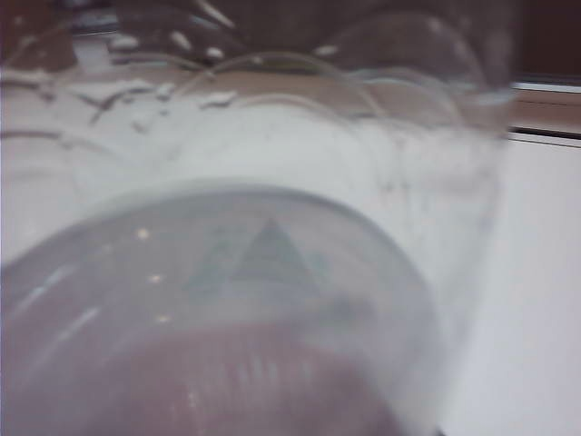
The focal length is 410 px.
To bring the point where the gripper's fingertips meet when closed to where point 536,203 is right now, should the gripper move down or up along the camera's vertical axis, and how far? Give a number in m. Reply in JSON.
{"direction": "up", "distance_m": 0.046}

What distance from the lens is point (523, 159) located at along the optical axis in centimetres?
33.0

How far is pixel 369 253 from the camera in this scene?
24.8 centimetres

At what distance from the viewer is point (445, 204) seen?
0.28 meters

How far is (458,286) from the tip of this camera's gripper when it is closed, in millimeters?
156

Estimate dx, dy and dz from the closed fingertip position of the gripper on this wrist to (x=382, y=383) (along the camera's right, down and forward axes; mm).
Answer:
(46, 34, 80)

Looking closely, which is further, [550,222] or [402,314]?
[550,222]

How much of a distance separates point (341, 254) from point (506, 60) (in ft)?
1.17

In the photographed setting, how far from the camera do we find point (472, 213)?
27.3 centimetres

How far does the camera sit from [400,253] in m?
0.25

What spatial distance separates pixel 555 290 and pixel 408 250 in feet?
0.25

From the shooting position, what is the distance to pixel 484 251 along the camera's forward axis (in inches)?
9.51

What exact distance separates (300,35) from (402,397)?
0.48 m

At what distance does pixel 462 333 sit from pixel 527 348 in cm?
2.7

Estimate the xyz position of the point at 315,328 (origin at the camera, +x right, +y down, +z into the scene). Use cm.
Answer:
(1.0, 5.5, 20.4)

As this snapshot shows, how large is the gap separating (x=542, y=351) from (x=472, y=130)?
24.9cm

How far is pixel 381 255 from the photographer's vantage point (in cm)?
24.6

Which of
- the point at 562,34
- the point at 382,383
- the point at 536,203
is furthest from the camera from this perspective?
the point at 562,34

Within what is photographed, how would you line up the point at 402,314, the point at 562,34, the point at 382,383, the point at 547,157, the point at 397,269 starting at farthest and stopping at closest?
the point at 562,34 → the point at 547,157 → the point at 397,269 → the point at 402,314 → the point at 382,383

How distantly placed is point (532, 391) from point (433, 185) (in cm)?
16.8

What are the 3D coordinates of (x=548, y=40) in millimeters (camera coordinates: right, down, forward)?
(265, -184, 432)

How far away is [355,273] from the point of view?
0.770 ft

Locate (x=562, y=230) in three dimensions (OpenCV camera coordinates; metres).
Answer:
(0.162, 0.008, 0.252)

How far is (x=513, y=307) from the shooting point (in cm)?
20.5

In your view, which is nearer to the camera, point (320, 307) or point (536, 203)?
point (320, 307)
